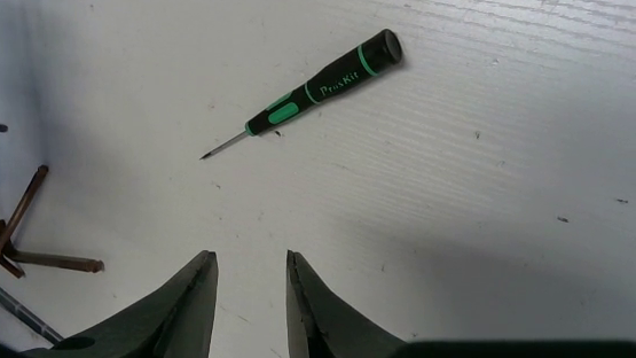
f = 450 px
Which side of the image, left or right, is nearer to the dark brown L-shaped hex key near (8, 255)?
left

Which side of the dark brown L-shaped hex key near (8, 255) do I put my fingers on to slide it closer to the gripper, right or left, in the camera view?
left

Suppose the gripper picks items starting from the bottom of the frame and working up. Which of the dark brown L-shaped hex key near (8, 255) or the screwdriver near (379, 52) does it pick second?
the screwdriver

